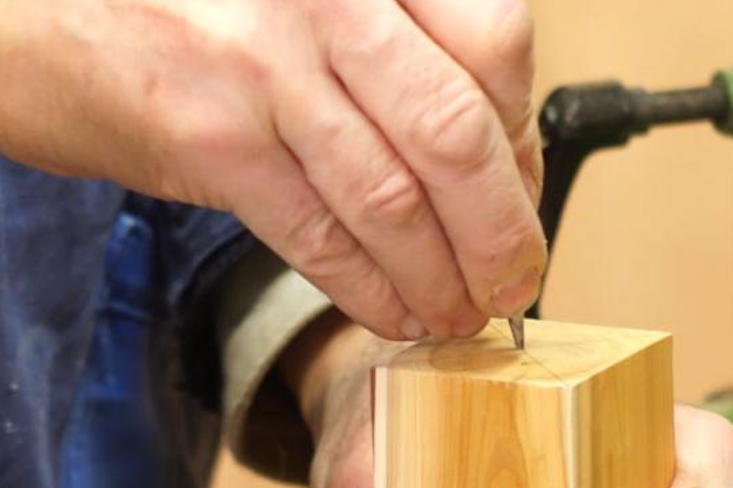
Input: How far away from the viewer does the black metal lever sit? In millimetres, please. Leave out the unit.
Output: 797
Input: how far away is the grey sleeve cuff from the camera in this shot
In millimetres, please. Leave out the unit.
Output: 787
Input: What's the camera depth reading for the spot at pixel (247,274)? In millimetres, please. Leave out the unit.
Output: 807
Input: Estimate the distance between the camera and the spot at pixel (253,111). In millimetres, please. Leave out the unit.
Output: 585
Input: Camera-to-spot at pixel (261,7) range? In millimetres, please. Leave out the unit.
Output: 580
Input: I want to know how far the spot at pixel (717,485) is from the camera. In millimetres, please. Leave out the unit.
Output: 651
